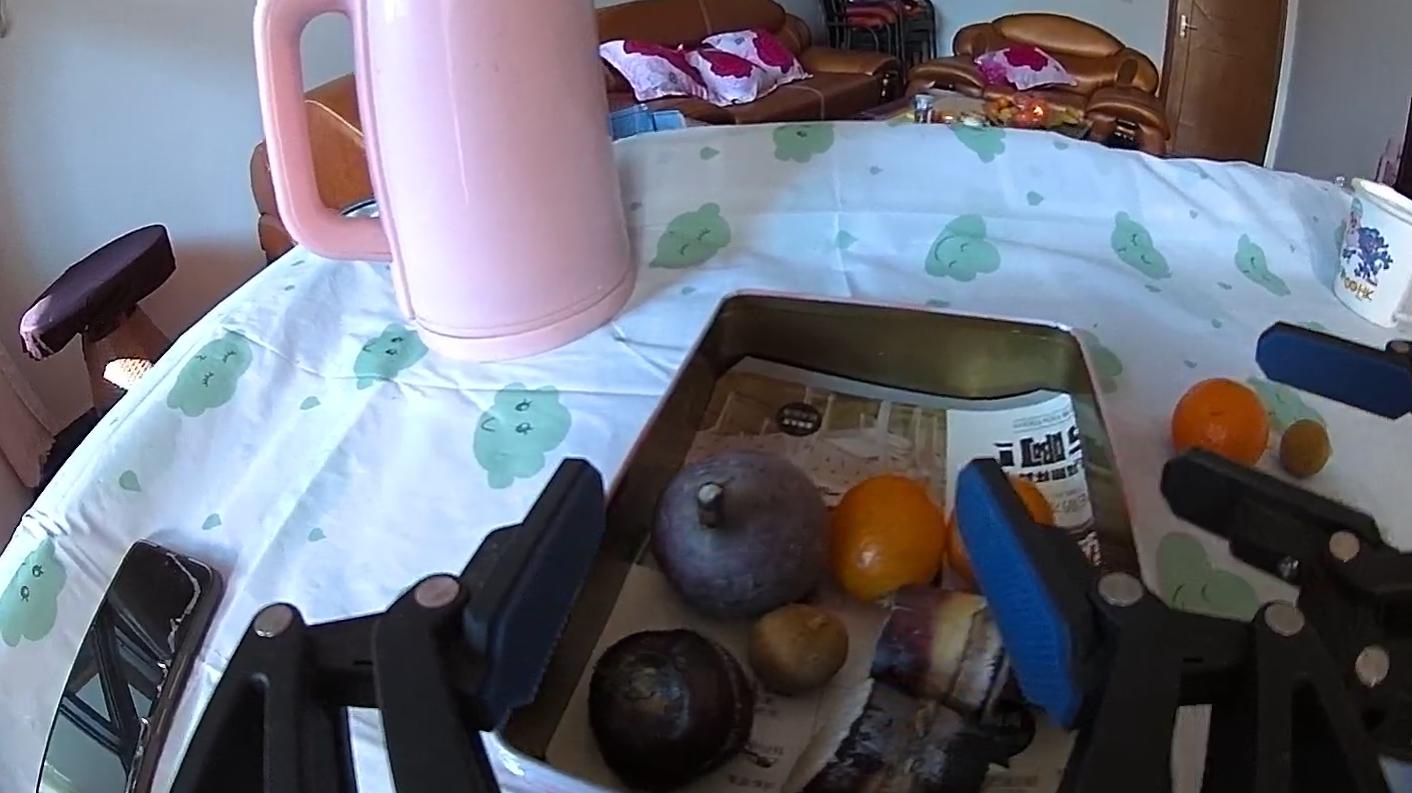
Question: Would it be wrong to deny that the large purple fruit at [740, 531] is to the right of the pink kettle, from the camera's perspective?
1. no
2. yes
Answer: 2

Question: If this photo were mirrored horizontally, would the pink kettle appear to the left or right of the large purple fruit at [740, 531]?
1. right
2. left
Answer: 1

